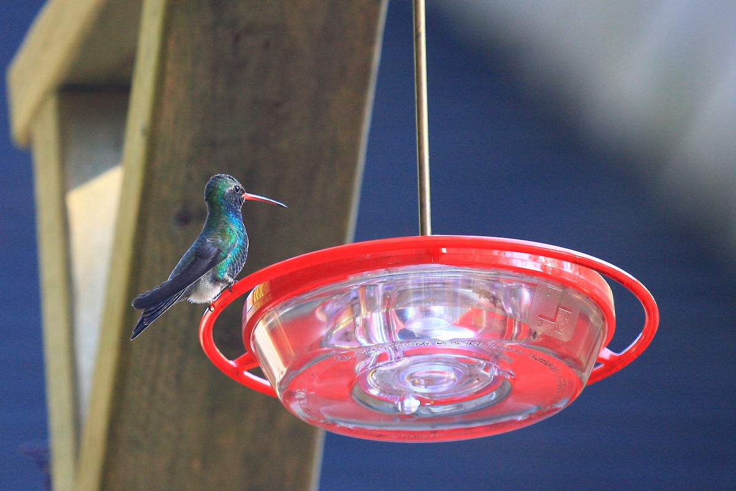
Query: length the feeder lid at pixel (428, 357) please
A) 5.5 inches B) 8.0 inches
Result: B
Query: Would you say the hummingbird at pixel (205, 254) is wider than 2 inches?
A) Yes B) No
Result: B
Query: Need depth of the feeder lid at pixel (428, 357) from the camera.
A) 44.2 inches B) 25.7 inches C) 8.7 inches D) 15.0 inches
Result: B
